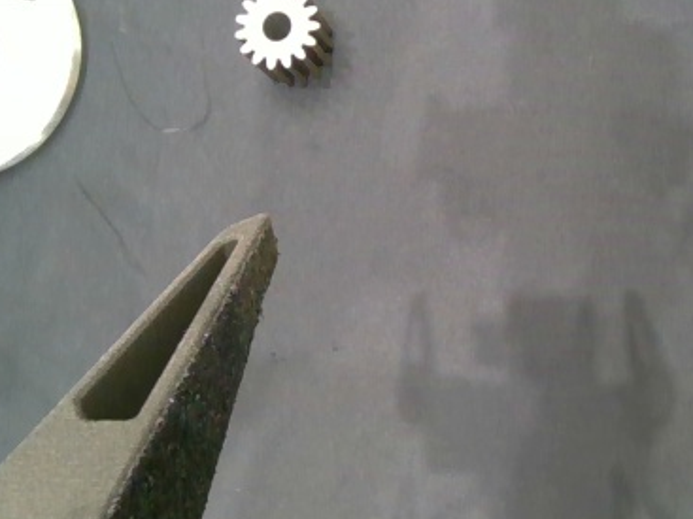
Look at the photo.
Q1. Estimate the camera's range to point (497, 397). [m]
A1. Somewhere near 0.293 meters.

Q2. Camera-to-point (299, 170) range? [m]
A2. 0.325 meters.

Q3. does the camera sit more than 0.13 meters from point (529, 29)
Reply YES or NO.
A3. YES.

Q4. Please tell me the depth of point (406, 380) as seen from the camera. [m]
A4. 0.306 meters, roughly.

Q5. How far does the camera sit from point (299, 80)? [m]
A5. Maybe 0.322 meters.

